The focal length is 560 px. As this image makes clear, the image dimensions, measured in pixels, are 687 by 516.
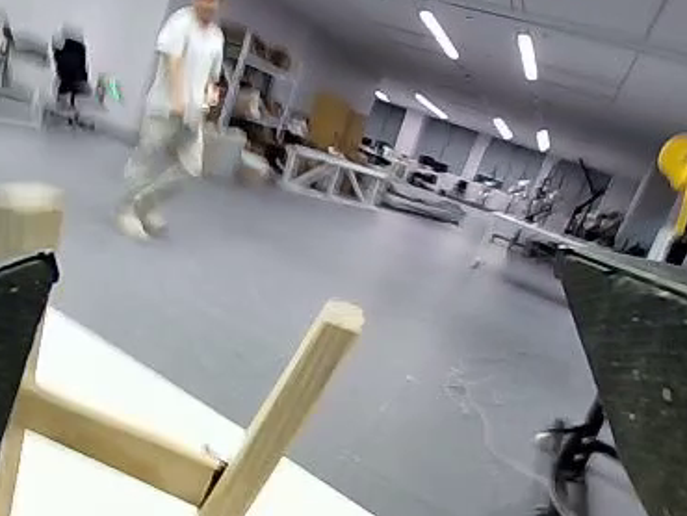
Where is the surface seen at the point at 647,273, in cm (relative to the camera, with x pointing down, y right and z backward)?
(0.2, 3.9, -7.7)

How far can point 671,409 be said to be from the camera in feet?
0.240

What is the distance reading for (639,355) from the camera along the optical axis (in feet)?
0.257

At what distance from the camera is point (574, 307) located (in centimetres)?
9.4

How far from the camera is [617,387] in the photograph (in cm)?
8.4

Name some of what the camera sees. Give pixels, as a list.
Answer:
- crossbar (114, 438)

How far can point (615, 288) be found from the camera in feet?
0.273

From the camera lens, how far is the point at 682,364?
2.79 inches

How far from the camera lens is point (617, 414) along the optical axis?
0.084m

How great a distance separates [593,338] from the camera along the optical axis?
0.090 m

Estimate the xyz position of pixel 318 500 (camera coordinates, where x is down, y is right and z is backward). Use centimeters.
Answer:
(22.0, -2.4, -52.2)
